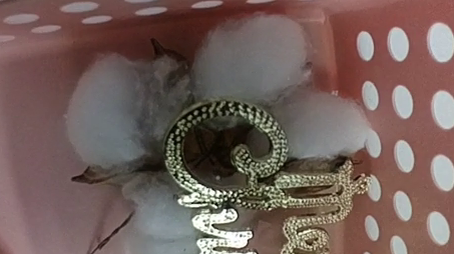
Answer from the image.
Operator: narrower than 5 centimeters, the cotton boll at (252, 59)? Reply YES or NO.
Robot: YES
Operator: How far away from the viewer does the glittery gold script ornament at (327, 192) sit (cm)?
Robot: 9.7
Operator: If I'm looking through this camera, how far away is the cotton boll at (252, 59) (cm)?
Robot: 8.9
